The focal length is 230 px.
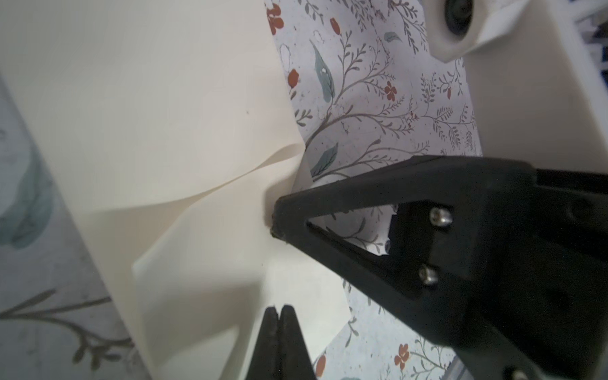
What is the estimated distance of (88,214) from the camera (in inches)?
2.61

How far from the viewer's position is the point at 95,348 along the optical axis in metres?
0.067

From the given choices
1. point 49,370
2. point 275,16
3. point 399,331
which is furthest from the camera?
point 399,331

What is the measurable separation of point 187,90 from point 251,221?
0.057 m

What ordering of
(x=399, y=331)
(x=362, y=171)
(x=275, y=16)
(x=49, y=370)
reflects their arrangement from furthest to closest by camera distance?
(x=399, y=331) → (x=362, y=171) → (x=275, y=16) → (x=49, y=370)

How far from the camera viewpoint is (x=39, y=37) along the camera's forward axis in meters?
0.059

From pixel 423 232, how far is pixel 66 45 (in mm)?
138

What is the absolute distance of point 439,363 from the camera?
0.220 metres

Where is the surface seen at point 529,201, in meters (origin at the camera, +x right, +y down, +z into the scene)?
(0.071, 0.003, 0.081)

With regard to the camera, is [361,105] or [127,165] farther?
[361,105]

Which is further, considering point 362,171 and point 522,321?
point 362,171

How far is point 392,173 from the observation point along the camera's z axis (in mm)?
91

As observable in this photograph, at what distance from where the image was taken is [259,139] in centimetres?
10.6

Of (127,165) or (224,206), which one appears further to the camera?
(224,206)

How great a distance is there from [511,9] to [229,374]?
16.4 centimetres

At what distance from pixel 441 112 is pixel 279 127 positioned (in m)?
0.187

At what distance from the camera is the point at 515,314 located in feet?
0.264

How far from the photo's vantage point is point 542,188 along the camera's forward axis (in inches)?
3.20

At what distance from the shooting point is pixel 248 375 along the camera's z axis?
64 mm

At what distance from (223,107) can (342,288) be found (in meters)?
0.116

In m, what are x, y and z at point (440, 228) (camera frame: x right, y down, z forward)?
(0.049, 0.013, 0.088)

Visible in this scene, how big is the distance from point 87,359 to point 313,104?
5.41 inches

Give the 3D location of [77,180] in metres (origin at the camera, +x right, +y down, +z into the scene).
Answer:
(-0.072, -0.003, 0.065)
